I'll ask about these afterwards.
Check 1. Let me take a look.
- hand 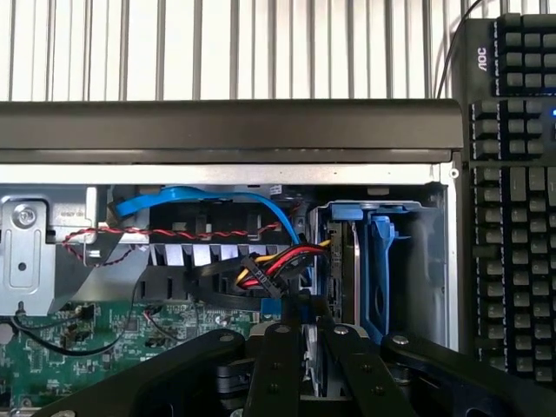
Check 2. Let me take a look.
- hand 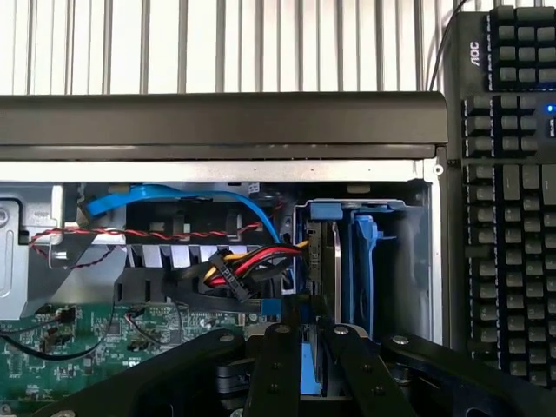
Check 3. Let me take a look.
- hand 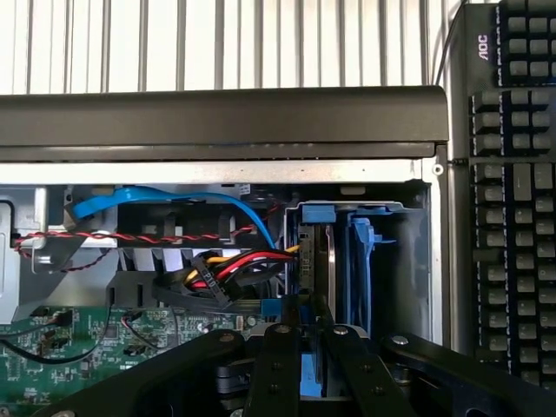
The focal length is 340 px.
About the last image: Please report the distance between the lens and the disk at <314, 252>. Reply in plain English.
The distance from the camera to the disk at <314, 252> comes out to 17.6 cm.
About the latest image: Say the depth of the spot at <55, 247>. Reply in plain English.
As far as I can tell, the spot at <55, 247> is 18.2 cm from the camera.
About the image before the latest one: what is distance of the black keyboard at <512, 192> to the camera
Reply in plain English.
From where the picture was taken, the black keyboard at <512, 192> is about 30.1 cm away.
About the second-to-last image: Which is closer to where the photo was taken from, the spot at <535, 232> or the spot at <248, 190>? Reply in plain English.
For the spot at <535, 232> versus the spot at <248, 190>, closer to the camera is the spot at <248, 190>.
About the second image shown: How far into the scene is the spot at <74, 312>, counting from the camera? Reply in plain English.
The spot at <74, 312> appears at a camera distance of 32.1 cm.
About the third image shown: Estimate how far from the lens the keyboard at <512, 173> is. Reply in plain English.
The distance between the lens and the keyboard at <512, 173> is 28.8 cm.
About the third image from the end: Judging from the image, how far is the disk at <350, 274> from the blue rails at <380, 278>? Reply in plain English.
Between the disk at <350, 274> and the blue rails at <380, 278>, the distance is 4.0 cm.
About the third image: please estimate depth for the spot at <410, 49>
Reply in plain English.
The camera sees the spot at <410, 49> at a depth of 33.8 cm.
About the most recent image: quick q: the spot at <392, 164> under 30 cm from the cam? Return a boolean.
True
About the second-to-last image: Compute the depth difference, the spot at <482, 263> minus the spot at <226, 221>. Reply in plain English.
The distance from the camera to the spot at <482, 263> exceeds that to the spot at <226, 221> by 7.1 cm.
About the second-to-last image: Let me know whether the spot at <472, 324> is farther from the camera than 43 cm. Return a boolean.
False
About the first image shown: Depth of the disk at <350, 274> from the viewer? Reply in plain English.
Seen from the camera, the disk at <350, 274> lies at a depth of 19.4 cm.
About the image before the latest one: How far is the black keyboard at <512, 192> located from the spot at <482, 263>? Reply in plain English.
The real-world distance between the black keyboard at <512, 192> and the spot at <482, 263> is approximately 6.9 cm.
